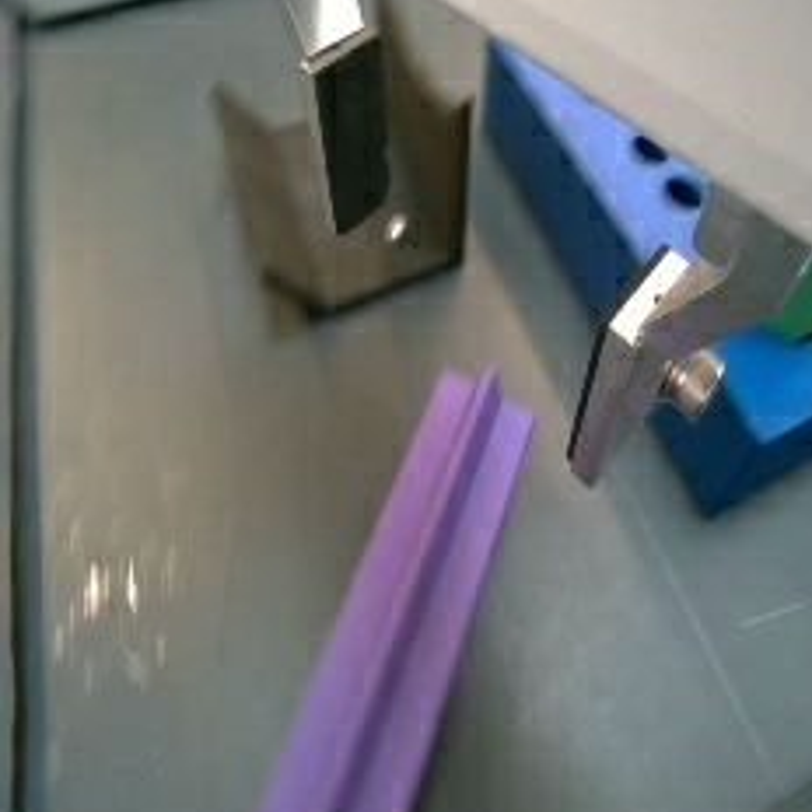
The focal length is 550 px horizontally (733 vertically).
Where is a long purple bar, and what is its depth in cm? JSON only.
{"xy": [348, 775], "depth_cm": 16.1}
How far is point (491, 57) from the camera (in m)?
0.314
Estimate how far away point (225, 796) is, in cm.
19.1
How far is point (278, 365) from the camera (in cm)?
27.0
